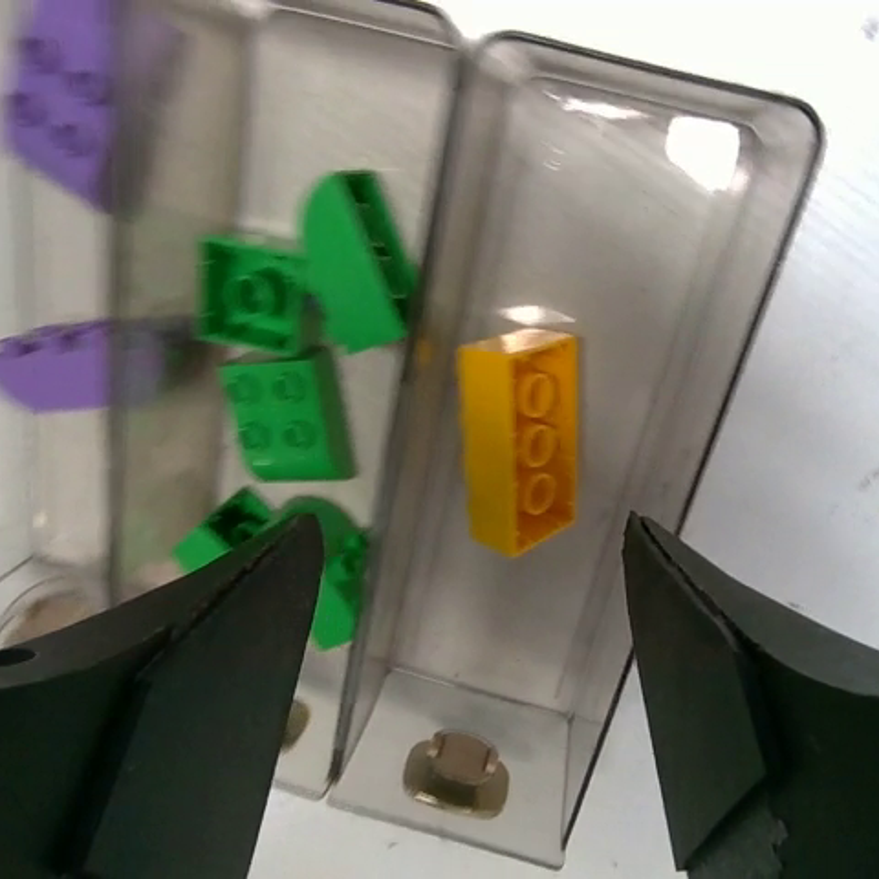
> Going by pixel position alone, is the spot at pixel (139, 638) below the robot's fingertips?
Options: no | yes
yes
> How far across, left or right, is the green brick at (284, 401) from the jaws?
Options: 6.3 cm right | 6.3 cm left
6.3 cm left
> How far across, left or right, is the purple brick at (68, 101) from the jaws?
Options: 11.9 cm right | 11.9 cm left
11.9 cm left
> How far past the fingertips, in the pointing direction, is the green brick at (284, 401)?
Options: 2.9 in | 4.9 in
2.9 in
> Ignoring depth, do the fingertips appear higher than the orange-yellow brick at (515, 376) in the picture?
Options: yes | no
no
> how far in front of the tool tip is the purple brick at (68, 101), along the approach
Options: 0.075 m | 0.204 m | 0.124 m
0.124 m
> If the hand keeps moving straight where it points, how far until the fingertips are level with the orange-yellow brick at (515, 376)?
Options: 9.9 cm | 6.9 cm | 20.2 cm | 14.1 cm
6.9 cm
